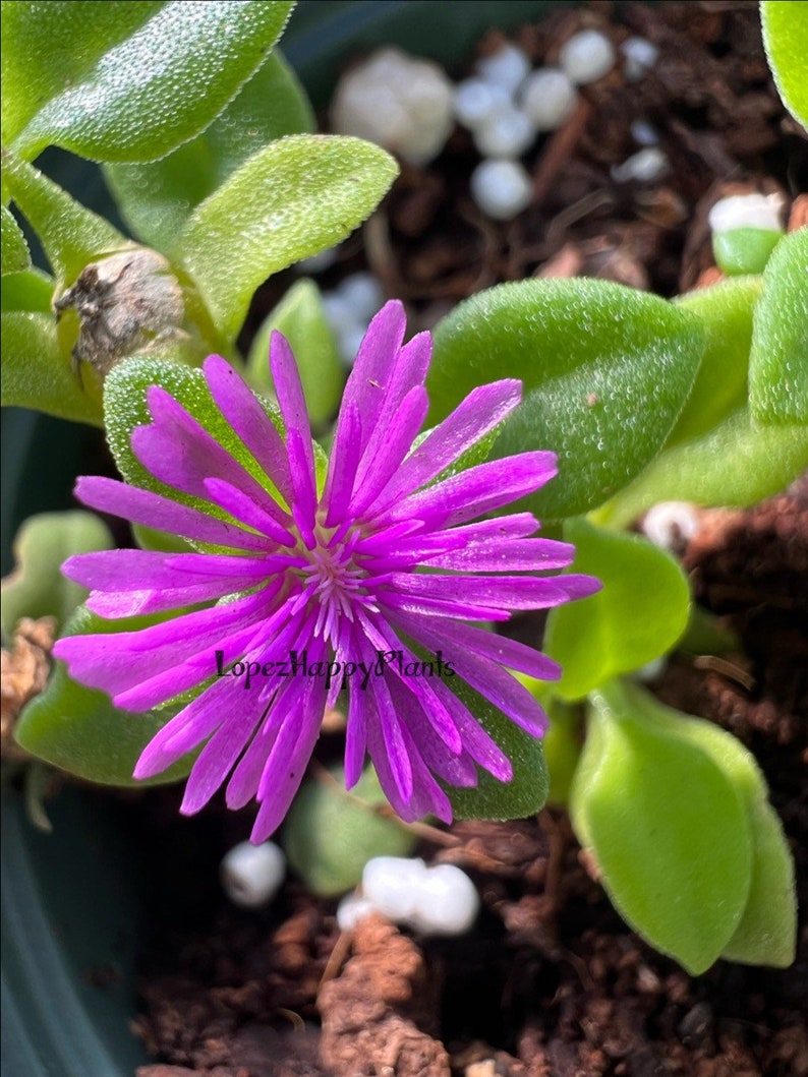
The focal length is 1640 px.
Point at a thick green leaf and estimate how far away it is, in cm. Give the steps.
Position in the image: (662, 828)
Endpoints: (609, 686), (714, 960)
Size in pixels = √((714 - 609)² + (960 - 686)²) = 293 px
Real size ≈ 1.0 cm
Distance = focal length · real size / size in pixels = 1640 · 1.0 / 293 = 5.6 cm
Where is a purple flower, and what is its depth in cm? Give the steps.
Position in the image: (327, 586)
Endpoints: (103, 690), (555, 470)
Size in pixels = √((555 - 103)² + (690 - 470)²) = 503 px
Real size ≈ 1.5 cm
Distance = focal length · real size / size in pixels = 1640 · 1.5 / 503 = 4.9 cm
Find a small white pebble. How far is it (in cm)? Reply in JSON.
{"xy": [396, 105], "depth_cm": 7.6}
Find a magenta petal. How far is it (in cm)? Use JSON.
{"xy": [249, 421], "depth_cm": 4.7}
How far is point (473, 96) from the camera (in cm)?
7.8
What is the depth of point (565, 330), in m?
0.054
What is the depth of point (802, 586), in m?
0.066
